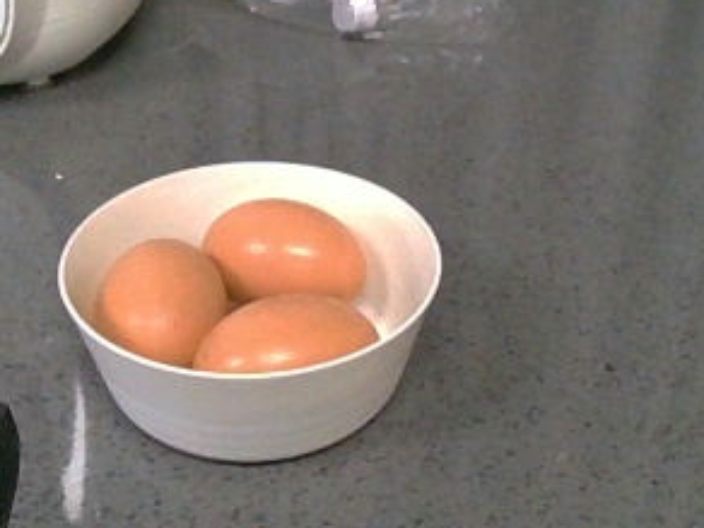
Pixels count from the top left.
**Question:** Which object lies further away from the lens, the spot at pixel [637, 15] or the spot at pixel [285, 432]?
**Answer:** The spot at pixel [637, 15]

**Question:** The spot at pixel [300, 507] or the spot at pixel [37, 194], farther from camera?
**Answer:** The spot at pixel [37, 194]

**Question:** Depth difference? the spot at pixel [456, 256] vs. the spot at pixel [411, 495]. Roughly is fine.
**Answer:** 11 centimeters

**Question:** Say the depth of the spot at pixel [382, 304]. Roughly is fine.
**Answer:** 33 centimeters

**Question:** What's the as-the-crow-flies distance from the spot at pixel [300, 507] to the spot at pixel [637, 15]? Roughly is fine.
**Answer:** 48 centimeters

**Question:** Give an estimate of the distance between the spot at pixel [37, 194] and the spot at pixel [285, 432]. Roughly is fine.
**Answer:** 20 centimeters

